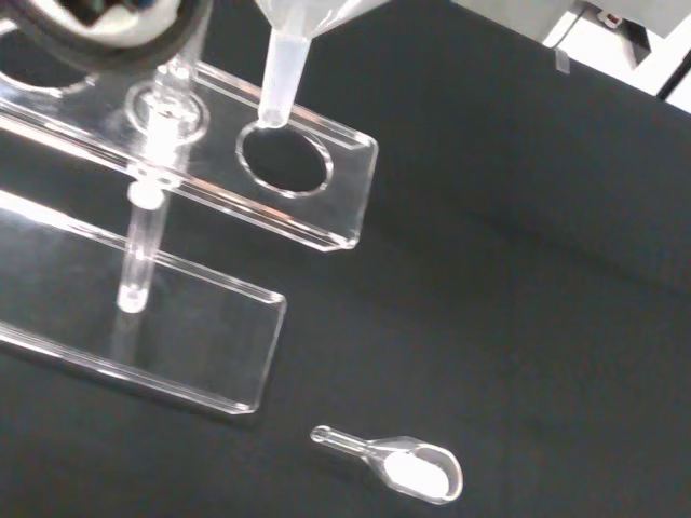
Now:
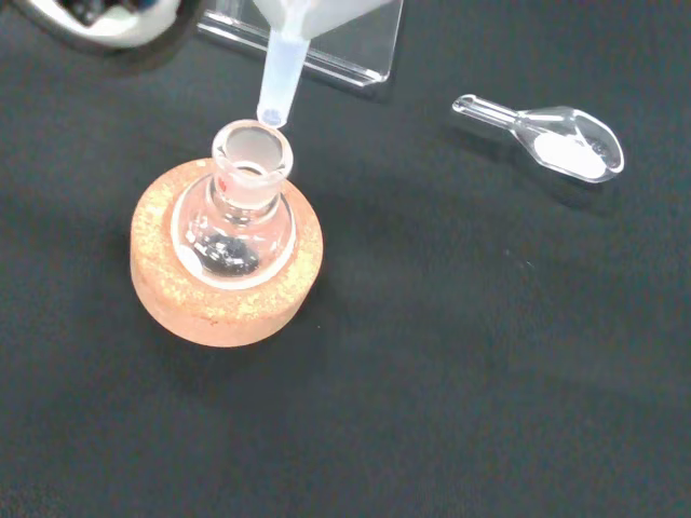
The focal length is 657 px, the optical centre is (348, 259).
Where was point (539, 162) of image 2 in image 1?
[388, 485]
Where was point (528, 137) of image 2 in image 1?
[378, 464]
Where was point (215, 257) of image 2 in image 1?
out of view
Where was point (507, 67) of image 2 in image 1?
[371, 382]
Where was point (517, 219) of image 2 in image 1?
out of view
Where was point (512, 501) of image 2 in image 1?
out of view
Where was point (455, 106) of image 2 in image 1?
[312, 436]
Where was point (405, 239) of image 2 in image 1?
out of view
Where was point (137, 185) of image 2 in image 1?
out of view
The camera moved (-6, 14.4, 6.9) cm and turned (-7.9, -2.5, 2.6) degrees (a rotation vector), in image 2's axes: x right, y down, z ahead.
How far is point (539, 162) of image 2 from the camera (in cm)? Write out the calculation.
In image 1: (388, 485)
Lens distortion: small
With the camera's turn undone = (388, 485) rotated by (7.9, 2.5, -2.6) degrees = (423, 386)
Parallax in y = 386 - 162 = 224 px
Pixels from centre = 386 - 259 = 127 px
Depth = (focal length * move down - pixels from centre * move ahead) / parallax = (657 * 14.4 - 127 * 6.9) / 224 = (9460.8 - 876.3) / 224 = 8584.5 / 224 = 38.3 cm
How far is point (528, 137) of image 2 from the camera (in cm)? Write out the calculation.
In image 1: (378, 464)
Lens distortion: small
With the camera's turn undone = (378, 464) rotated by (7.9, 2.5, -2.6) degrees = (412, 366)
Parallax in y = 366 - 137 = 229 px
Pixels from centre = 366 - 259 = 107 px
Depth = (focal length * move down - pixels from centre * move ahead) / parallax = (657 * 14.4 - 107 * 6.9) / 229 = (9460.8 - 738.3) / 229 = 8722.5 / 229 = 38.1 cm
